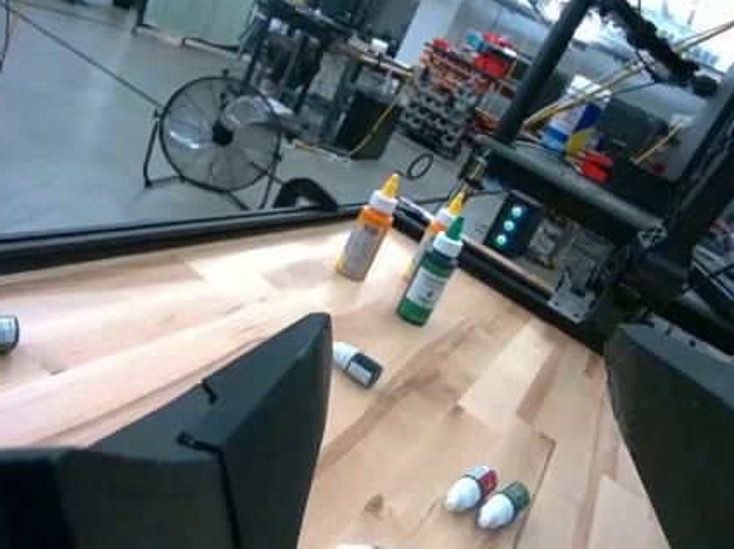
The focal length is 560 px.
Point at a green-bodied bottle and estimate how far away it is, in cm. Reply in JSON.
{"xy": [417, 304], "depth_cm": 58.3}
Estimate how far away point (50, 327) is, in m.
0.353
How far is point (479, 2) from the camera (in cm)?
451.0
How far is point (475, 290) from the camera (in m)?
0.805
